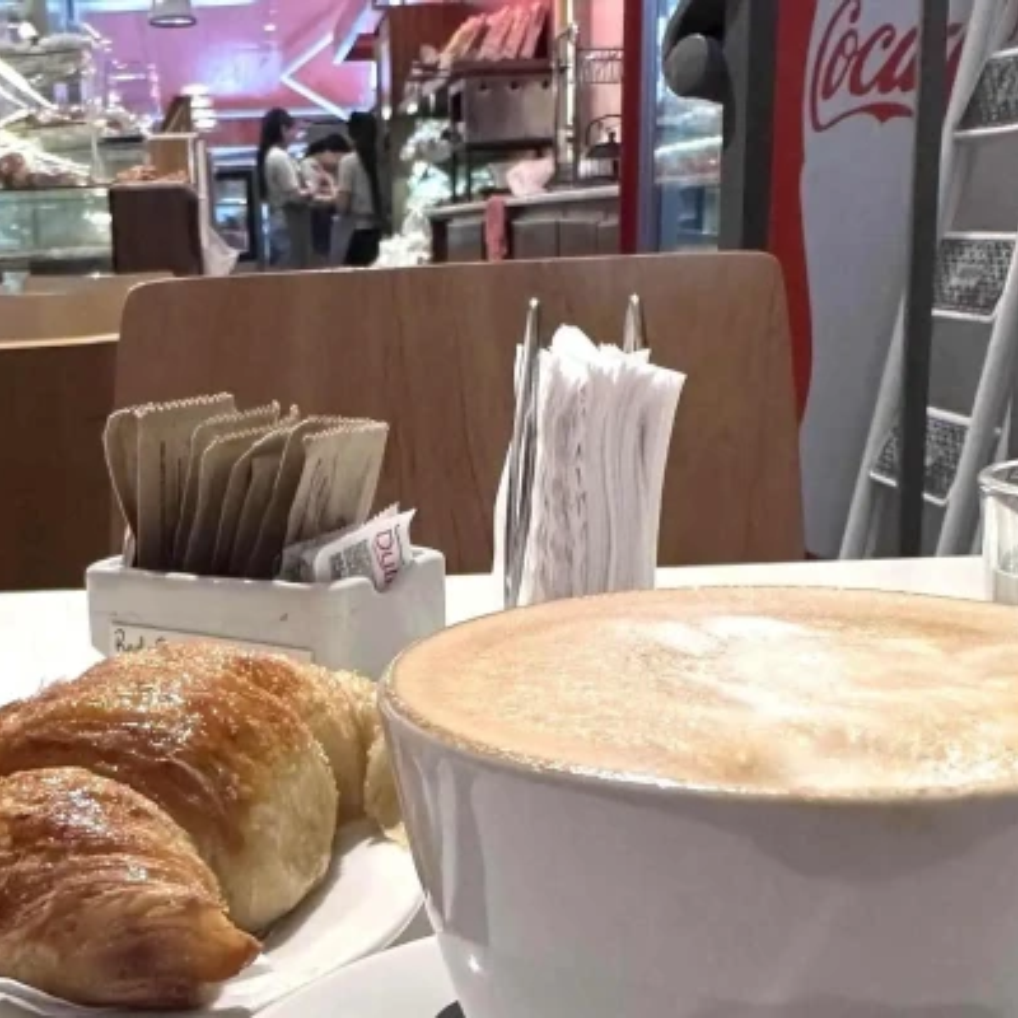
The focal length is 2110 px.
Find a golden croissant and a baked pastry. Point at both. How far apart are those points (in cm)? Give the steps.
Golden croissant: at (151, 762), depth ≈ 36.2 cm
Baked pastry: at (187, 767), depth ≈ 36.2 cm
Difference across the image ≈ 0.6 cm
Depth difference = 36.2 − 36.2 = 0.0 cm
Total distance = √(difference across the image² + depth difference²) = √(0.6² + 0.0²) = 0.6 cm
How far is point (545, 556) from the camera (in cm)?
45.0
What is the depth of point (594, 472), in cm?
44.2
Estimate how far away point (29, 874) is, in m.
0.333
